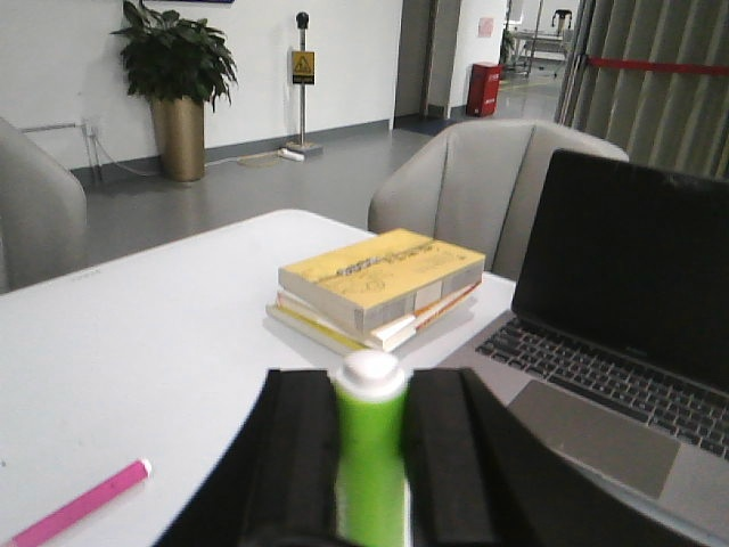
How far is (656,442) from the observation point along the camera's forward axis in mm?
489

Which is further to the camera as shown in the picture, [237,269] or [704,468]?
[237,269]

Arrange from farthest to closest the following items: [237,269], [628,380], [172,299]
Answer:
[237,269] → [172,299] → [628,380]

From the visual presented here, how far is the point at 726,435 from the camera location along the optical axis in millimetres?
501

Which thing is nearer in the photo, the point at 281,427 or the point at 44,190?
the point at 281,427

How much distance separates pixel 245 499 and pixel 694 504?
466 mm

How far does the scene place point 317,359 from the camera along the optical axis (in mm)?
587

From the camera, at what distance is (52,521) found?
0.380m

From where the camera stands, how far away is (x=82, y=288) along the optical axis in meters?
0.706

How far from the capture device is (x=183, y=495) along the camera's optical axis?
42.3 centimetres

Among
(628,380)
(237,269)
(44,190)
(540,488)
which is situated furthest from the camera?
(44,190)

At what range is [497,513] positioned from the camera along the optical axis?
80 mm

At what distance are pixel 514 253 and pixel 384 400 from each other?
100.6 centimetres

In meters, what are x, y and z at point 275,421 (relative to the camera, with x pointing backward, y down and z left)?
(-0.096, 0.027, 0.015)

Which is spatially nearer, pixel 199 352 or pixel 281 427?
pixel 281 427

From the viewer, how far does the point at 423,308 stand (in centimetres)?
62.4

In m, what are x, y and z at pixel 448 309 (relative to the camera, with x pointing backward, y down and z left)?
(-0.674, 0.059, -0.105)

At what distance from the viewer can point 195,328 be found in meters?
0.633

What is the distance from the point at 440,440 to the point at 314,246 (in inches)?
30.42

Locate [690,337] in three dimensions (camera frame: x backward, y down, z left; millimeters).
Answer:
(-574, 79, -334)

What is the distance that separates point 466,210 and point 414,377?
100.0 cm

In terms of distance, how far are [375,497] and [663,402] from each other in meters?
0.517

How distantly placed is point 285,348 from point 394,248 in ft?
0.635
